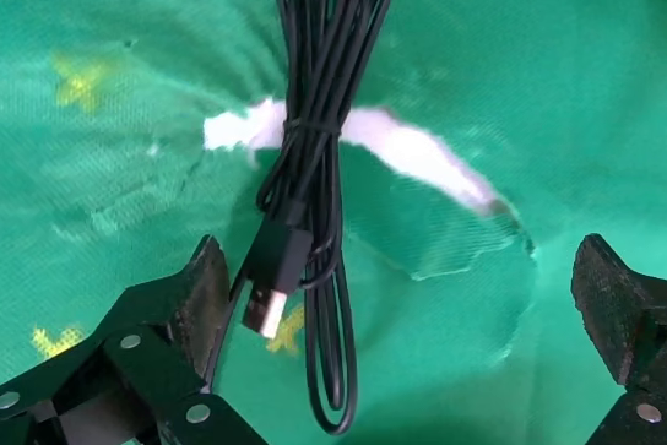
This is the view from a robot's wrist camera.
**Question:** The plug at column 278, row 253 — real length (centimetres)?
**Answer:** 2.9 centimetres

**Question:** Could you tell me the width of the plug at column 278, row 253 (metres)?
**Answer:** 0.015 metres

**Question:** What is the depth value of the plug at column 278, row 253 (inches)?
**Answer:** 5.5 inches

